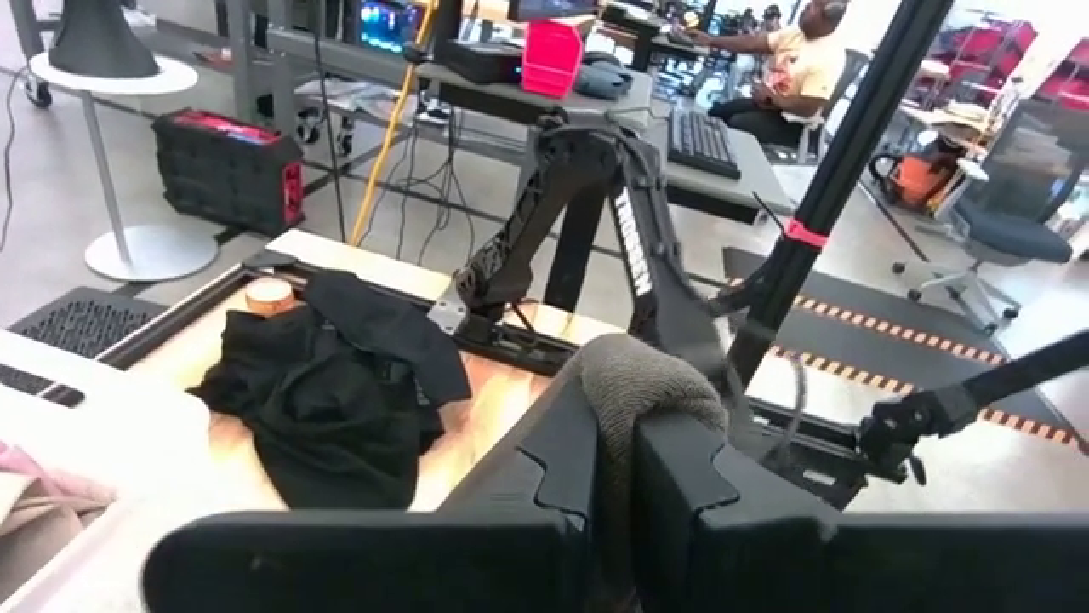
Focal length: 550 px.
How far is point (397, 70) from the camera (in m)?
2.36
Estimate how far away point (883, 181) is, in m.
4.69
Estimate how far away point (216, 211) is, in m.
2.27
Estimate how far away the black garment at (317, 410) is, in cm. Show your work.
Real size ≈ 23.9 cm
Endpoints: (275, 486), (383, 294)
Size in the image = √((383 - 275)² + (486 - 294)²) = 220 px
Distance from the camera = focal length · real size / size in the image = 550 · 23.9 / 220 = 59.8 cm
